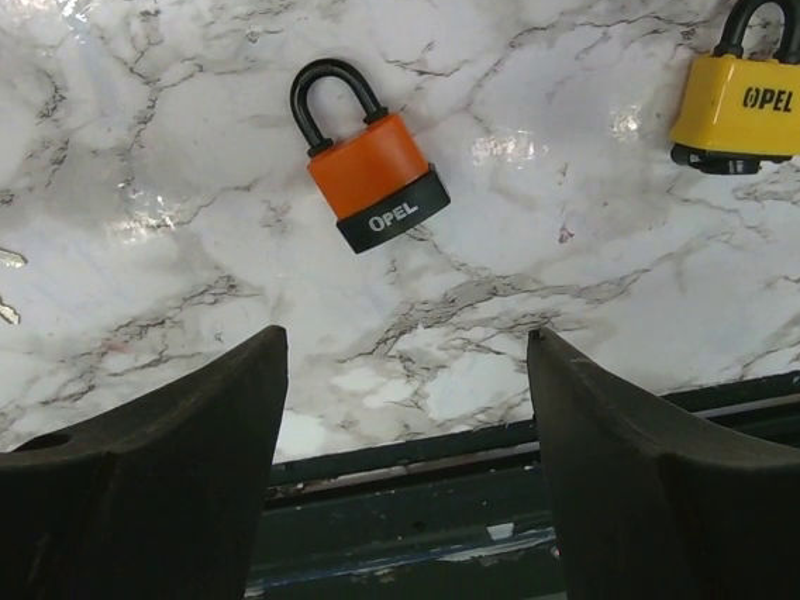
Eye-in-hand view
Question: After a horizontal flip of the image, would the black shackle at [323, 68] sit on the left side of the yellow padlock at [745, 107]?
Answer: no

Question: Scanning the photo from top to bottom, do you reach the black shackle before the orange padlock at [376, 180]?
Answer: yes

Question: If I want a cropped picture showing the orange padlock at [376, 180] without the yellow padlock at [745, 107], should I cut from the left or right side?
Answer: right

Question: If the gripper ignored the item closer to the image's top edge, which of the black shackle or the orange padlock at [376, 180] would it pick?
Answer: the orange padlock

